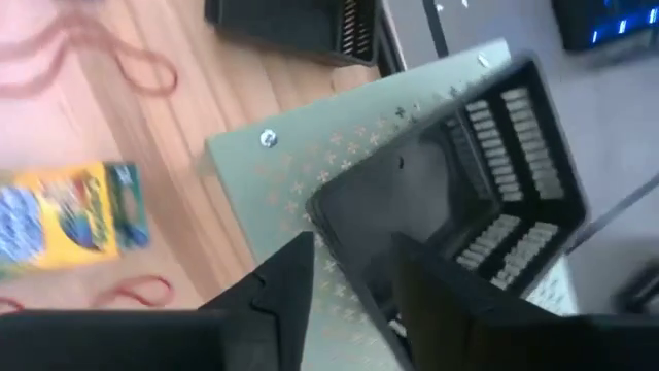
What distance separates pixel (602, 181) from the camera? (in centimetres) 204 centimetres
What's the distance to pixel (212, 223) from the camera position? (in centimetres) 30 centimetres
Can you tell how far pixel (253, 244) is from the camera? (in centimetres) 17 centimetres
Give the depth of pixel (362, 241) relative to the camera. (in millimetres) 194 millimetres
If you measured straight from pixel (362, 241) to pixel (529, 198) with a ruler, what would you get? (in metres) 0.12 metres
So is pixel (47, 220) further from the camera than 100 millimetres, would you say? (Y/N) Y
